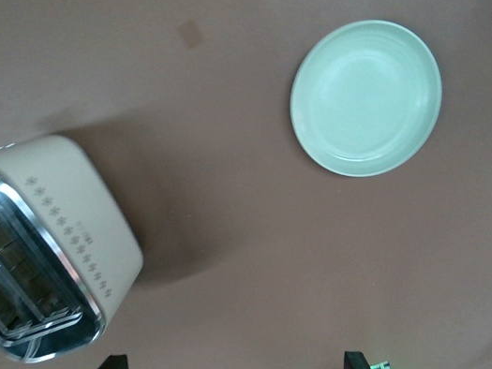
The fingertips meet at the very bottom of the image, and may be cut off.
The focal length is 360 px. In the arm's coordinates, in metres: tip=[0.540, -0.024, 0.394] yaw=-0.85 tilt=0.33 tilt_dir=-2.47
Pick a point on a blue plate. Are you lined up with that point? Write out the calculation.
Blue plate: pixel (365, 100)
Spot straight below the gripper: (258, 153)
Gap right in the image ≈ 0.150 m
Gap up in the image ≈ 0.073 m
Image right, in the arm's axes = (cos(yaw), sin(yaw)) = (cos(-0.85), sin(-0.85)) = (0.660, -0.751)
Image up, in the arm's axes = (-sin(yaw), cos(yaw)) = (0.751, 0.660)
Move = gap right × image right + gap up × image up = 0.150 × (0.660, -0.751) + 0.073 × (0.751, 0.660) = (0.154, -0.064) m
Goal = tip + move = (0.540, -0.024) + (0.154, -0.064) = (0.694, -0.088) m
Length of the move = √(0.154² + (-0.064)²) = 0.167 m
Lined up (within 0.02 m)? 0.167 ≥ 0.02, so no
